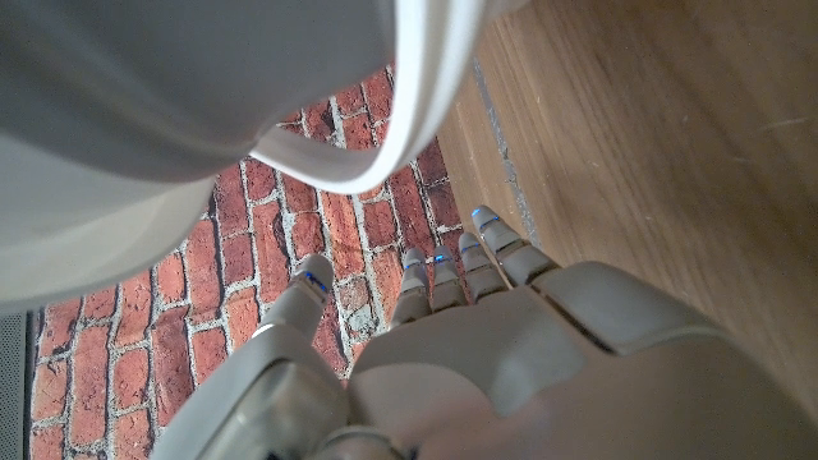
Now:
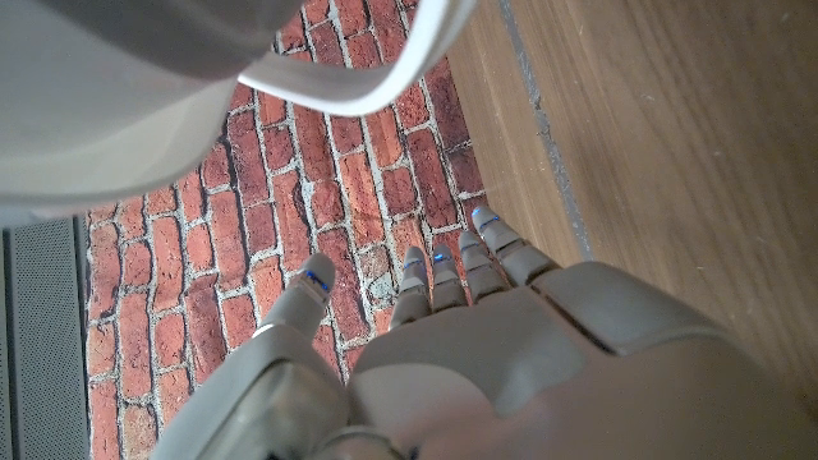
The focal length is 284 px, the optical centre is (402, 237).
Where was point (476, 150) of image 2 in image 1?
[453, 186]
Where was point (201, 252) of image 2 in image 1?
[172, 283]
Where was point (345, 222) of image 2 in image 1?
[326, 254]
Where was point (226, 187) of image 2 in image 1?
[204, 216]
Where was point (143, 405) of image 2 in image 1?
[94, 453]
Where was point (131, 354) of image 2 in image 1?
[84, 395]
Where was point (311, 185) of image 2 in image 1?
[292, 216]
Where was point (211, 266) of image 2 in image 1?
[182, 297]
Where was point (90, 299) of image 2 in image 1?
[42, 334]
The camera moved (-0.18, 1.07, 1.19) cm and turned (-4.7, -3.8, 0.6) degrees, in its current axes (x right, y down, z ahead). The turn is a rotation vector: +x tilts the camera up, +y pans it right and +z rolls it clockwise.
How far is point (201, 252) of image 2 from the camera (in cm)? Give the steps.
Same point in image 1: (172, 283)
Lens distortion: small
Without the rotation = (172, 283) rotated by (4.7, 3.8, -0.6) degrees = (204, 260)
Parallax in y = 260 − 252 = 8 px, too small to triangulate
Estimated depth ≈ 56.7 cm
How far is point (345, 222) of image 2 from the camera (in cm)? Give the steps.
Same point in image 1: (326, 254)
Lens distortion: small
Without the rotation = (326, 254) rotated by (4.7, 3.8, -0.6) degrees = (346, 231)
Parallax in y = 231 − 222 = 9 px, too small to triangulate
Estimated depth ≈ 54.4 cm
